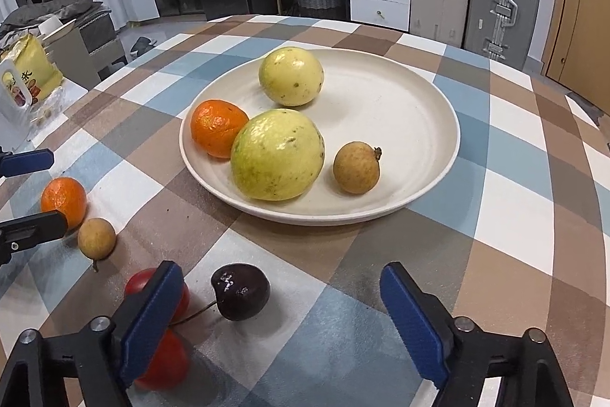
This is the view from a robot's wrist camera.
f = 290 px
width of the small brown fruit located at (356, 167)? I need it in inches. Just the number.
1.2

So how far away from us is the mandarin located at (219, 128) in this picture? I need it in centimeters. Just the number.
20.6

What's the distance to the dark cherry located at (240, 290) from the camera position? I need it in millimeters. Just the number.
142

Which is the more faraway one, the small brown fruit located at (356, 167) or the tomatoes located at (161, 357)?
small brown fruit

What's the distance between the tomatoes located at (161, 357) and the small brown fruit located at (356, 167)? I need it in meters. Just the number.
0.157

